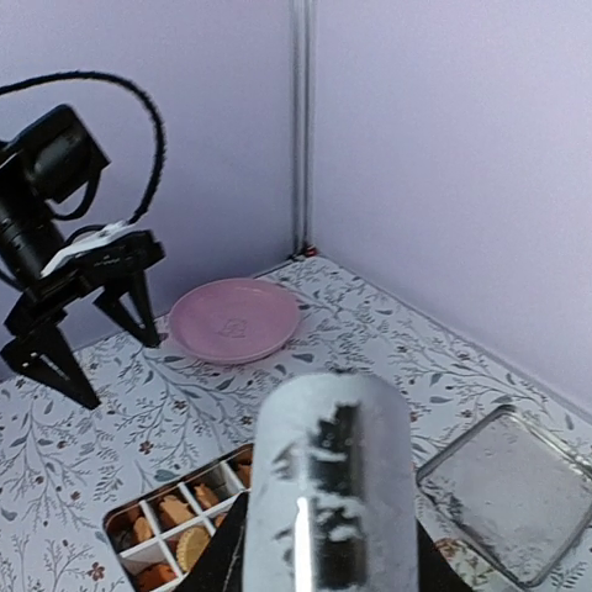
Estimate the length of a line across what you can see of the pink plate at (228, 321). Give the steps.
Actual size ~ 19.8 cm
Edges: (169, 321), (299, 321)
Size in pixels = 299 - 169 = 130 px
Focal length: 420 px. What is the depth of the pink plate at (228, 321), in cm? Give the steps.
Depth = focal length * actual size / size in pixels = 420 * 19.8 / 130 = 64.0 cm
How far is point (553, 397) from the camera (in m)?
0.51
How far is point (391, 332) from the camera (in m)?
0.63
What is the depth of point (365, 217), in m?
0.72
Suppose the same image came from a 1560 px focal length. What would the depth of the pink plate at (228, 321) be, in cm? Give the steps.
Depth = focal length * actual size / size in pixels = 1560 * 19.8 / 130 = 237.6 cm
